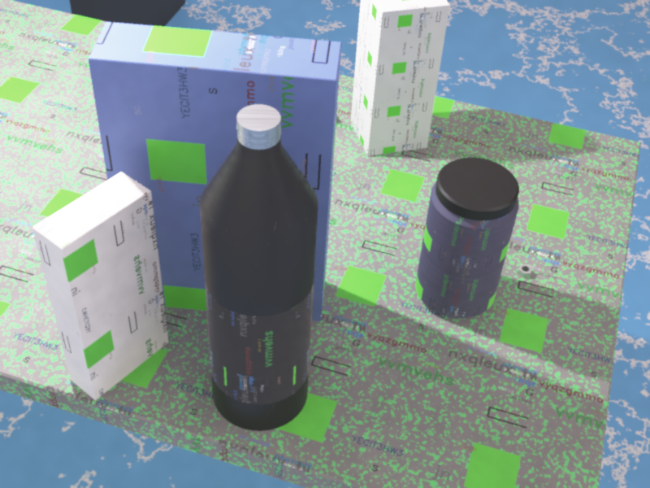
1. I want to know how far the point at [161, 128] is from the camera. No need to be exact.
Approx. 29 inches.
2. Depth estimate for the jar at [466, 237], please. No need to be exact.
Approx. 32 inches.
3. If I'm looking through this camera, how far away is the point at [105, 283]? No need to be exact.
Approx. 29 inches.
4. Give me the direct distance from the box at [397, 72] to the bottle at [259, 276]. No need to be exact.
Approx. 17 inches.
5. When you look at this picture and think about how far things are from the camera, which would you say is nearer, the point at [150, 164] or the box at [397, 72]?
The point at [150, 164].
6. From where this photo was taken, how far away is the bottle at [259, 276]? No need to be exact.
Approx. 26 inches.
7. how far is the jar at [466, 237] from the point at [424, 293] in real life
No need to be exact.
Approx. 4 inches.
